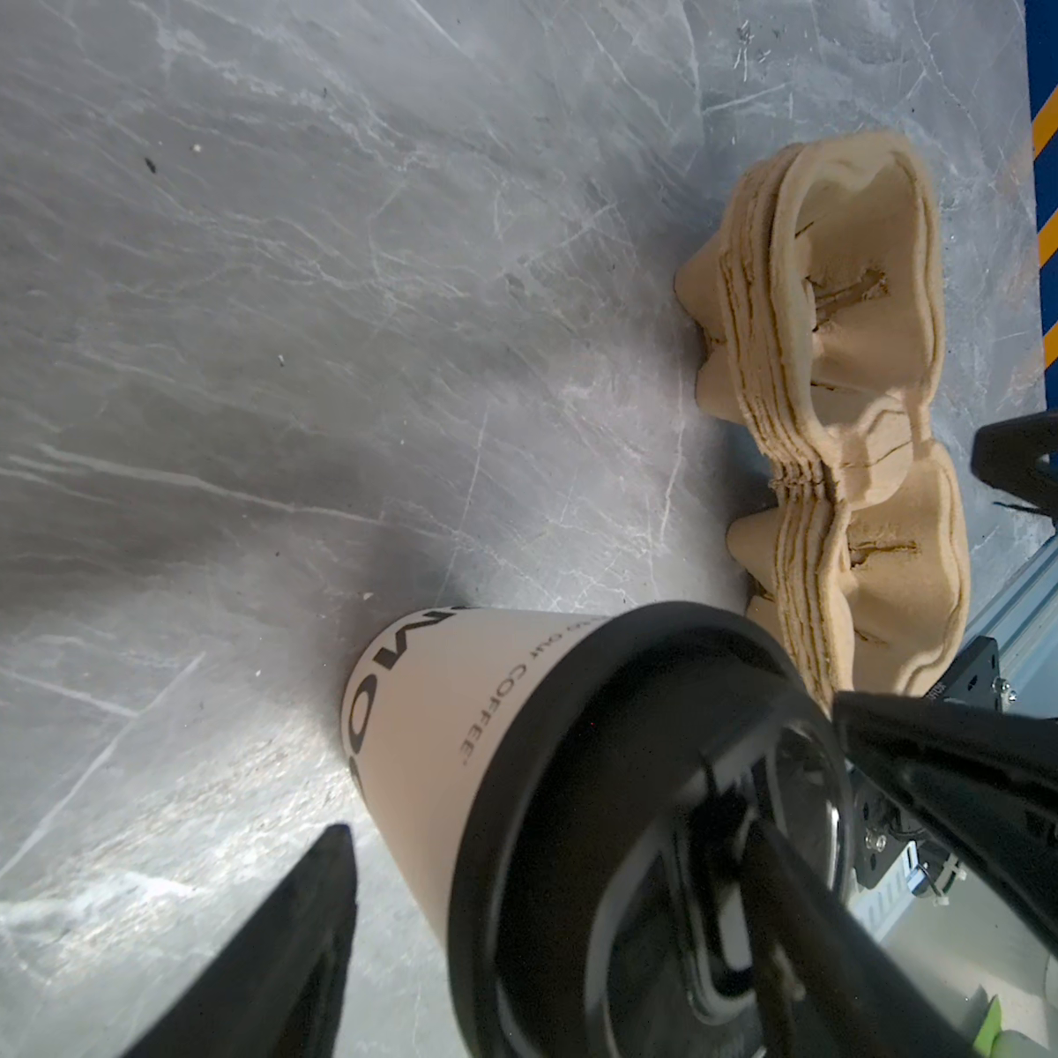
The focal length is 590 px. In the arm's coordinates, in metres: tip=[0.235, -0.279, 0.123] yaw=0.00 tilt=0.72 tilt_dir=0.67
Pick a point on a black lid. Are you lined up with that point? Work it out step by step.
Black lid: at (604, 824)
Going straight down, the gripper lands at: (552, 855)
Offset right in the image ≈ 0.001 m
Offset up in the image ≈ 0.010 m
Image right, in the arm's axes = (cos(yaw), sin(yaw)) = (cos(0.00), sin(0.00)) = (1.000, 0.000)
Image up, in the arm's axes = (-sin(yaw), cos(yaw)) = (0.000, 1.000)
Move = offset right × image right + offset up × image up = 0.001 × (1.000, 0.000) + 0.010 × (0.000, 1.000) = (0.001, 0.010) m
New position = tip + move = (0.235, -0.279) + (0.001, 0.010) = (0.236, -0.269) m
Distance to move = √(0.001² + 0.010²) = 0.010 m
Lined up (within 0.02 m)? 0.010 < 0.02, so yes
